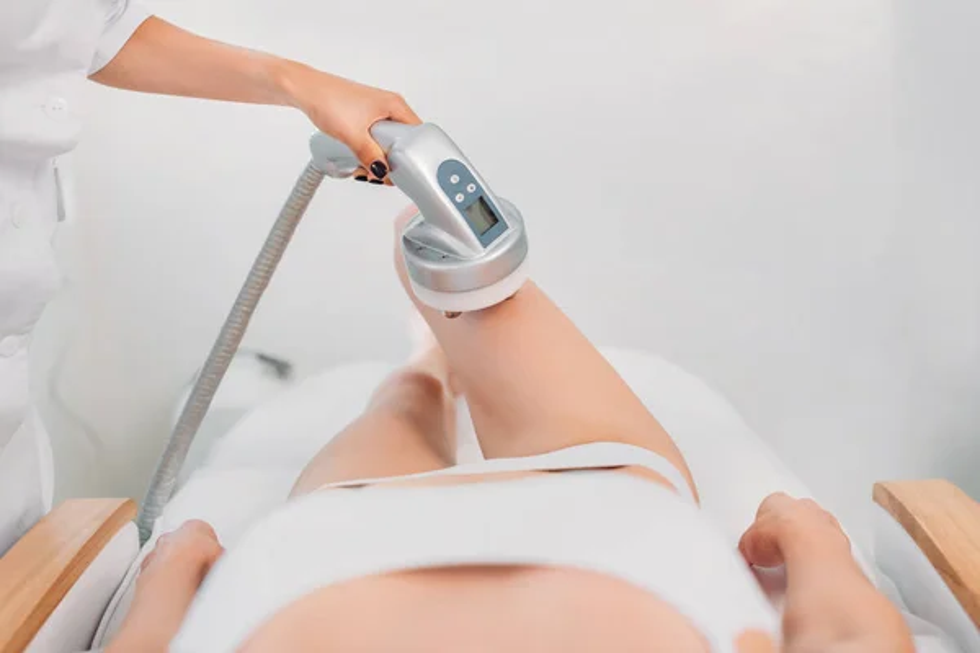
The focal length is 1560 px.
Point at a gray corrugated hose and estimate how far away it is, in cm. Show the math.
Position in the image: (224, 351)
Endpoints: (139, 537), (312, 165)
Span in the image = √((312 − 139)² + (537 − 165)²) = 410 px
Real span ≈ 46.0 cm
Distance = focal length × real span ÷ span in the image = 1560 × 46.0 ÷ 410 = 175.0 cm
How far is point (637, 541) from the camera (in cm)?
126.3
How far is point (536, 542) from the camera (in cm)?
125.9
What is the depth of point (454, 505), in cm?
131.5
